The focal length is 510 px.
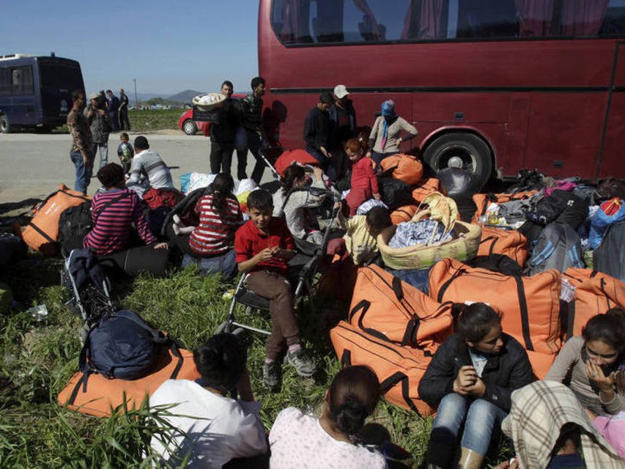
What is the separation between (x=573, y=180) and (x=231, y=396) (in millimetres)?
5454

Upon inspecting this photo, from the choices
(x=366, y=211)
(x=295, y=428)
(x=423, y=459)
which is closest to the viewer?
(x=295, y=428)

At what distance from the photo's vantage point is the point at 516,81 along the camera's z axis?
7.43 m

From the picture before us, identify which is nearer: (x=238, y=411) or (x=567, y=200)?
(x=238, y=411)

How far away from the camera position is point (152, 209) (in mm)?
6004

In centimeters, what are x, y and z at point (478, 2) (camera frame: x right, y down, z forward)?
(238, -332, 732)

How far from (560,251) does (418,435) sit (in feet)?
8.52

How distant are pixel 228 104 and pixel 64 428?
19.0ft

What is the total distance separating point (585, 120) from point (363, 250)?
473 centimetres

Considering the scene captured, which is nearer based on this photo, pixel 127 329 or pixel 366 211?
pixel 127 329

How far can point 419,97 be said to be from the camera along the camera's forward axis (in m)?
7.79

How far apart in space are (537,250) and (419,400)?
248cm

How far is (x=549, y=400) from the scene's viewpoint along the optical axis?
2.45m

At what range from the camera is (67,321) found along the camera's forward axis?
4.49 metres

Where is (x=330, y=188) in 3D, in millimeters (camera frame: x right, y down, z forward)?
(209, -550, 6079)

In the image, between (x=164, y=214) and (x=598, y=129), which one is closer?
(x=164, y=214)

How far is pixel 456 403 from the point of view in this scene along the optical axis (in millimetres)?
2915

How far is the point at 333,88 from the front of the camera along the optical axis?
802 cm

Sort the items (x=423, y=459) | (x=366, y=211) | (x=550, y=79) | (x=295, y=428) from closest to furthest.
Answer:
1. (x=295, y=428)
2. (x=423, y=459)
3. (x=366, y=211)
4. (x=550, y=79)

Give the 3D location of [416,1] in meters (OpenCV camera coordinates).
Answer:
(1.52, -3.41, 7.46)

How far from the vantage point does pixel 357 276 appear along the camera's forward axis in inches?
169

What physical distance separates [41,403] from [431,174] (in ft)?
20.3

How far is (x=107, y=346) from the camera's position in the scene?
3.43 meters
